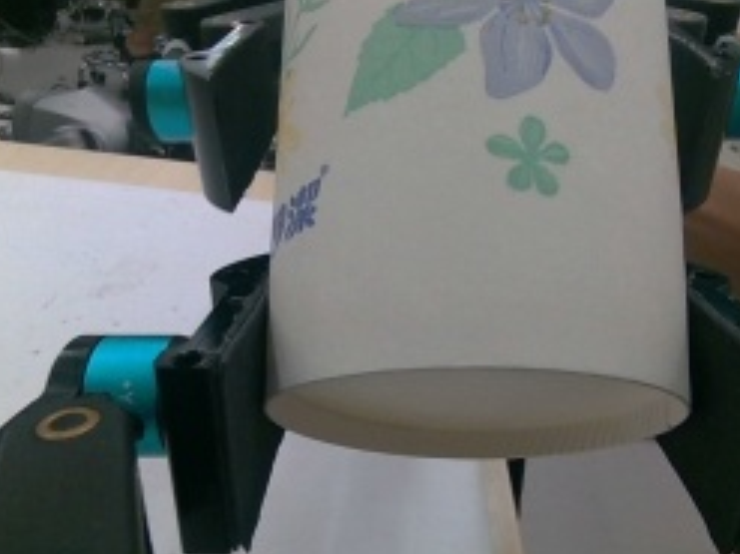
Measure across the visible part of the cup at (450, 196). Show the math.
Real size ~ 5.3 cm
Edge pixels: (277, 196), (678, 196)
Apparent size = 678 - 277 = 401 px
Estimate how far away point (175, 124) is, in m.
0.127
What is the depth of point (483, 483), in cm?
29.2
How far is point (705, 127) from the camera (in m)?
0.135
